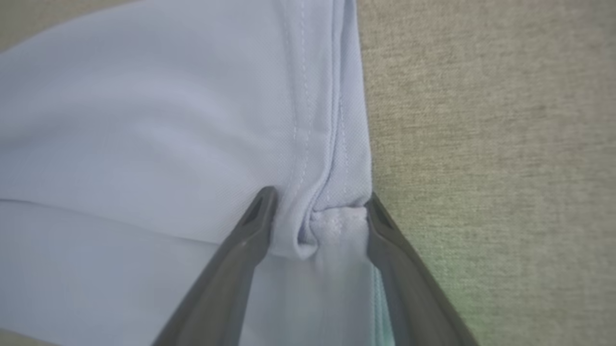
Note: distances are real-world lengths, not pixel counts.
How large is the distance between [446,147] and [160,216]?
132 mm

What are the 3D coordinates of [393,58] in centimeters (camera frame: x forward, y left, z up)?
(9.4, -3.4, 4.6)

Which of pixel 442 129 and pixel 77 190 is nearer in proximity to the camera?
pixel 442 129

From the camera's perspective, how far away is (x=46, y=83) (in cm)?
12.8

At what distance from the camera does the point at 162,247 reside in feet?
0.388

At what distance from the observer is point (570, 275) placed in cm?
8.1

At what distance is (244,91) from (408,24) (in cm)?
7.4

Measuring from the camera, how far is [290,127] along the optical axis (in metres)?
0.104

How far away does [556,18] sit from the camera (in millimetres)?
80

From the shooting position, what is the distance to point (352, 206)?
0.097 m

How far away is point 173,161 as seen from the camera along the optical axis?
0.373ft

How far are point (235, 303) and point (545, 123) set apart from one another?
11.9 centimetres

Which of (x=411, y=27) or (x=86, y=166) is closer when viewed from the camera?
(x=411, y=27)

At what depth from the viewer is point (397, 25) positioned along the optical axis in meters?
0.094

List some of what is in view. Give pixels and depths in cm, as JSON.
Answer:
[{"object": "shirt", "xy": [145, 120], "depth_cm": 11.6}]

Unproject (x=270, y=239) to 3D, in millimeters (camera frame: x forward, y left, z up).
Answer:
(96, 15, -27)

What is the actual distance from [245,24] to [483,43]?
9.8 centimetres
